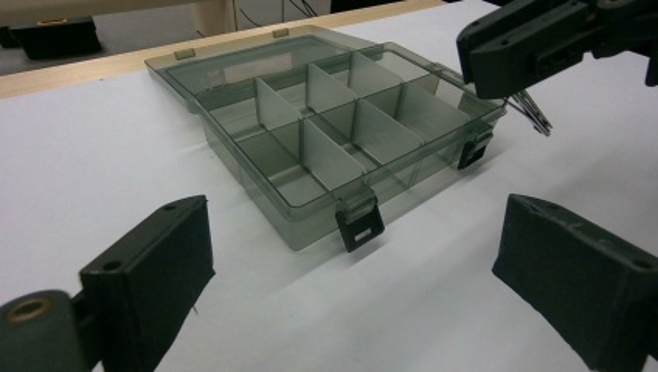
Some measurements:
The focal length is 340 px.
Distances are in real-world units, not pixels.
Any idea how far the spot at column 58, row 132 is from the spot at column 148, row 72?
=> 11.0 cm
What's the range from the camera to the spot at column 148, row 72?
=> 33.6 cm
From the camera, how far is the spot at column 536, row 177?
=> 26.4 cm
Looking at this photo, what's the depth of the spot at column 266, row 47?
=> 38.2 cm
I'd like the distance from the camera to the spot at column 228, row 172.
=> 24.1 cm
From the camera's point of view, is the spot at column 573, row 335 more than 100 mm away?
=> No
